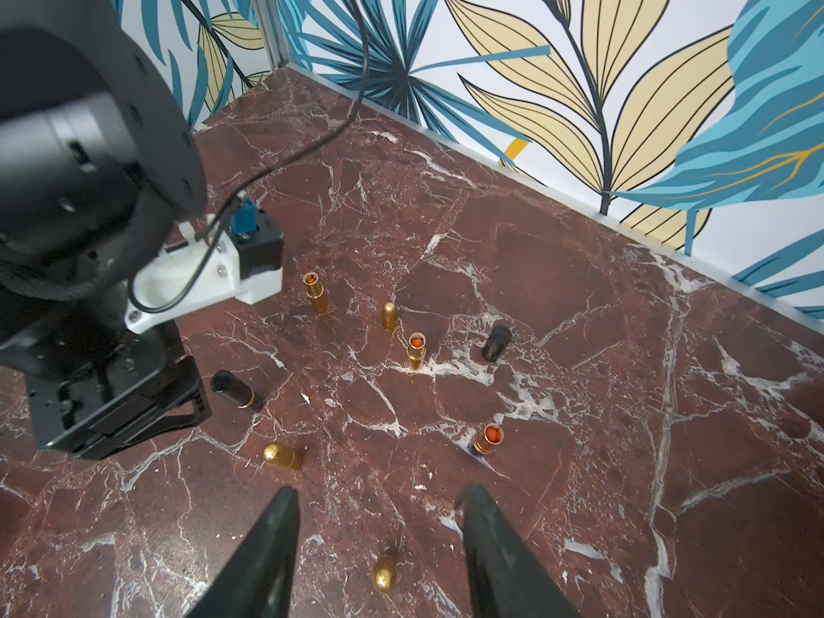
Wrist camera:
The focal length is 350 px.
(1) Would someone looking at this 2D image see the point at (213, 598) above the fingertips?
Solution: no
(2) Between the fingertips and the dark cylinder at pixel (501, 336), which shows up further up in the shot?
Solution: the dark cylinder at pixel (501, 336)
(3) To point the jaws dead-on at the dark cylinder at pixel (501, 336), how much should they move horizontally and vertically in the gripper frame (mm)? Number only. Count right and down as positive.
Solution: 123, 95
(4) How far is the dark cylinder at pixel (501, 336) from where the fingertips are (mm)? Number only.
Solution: 285
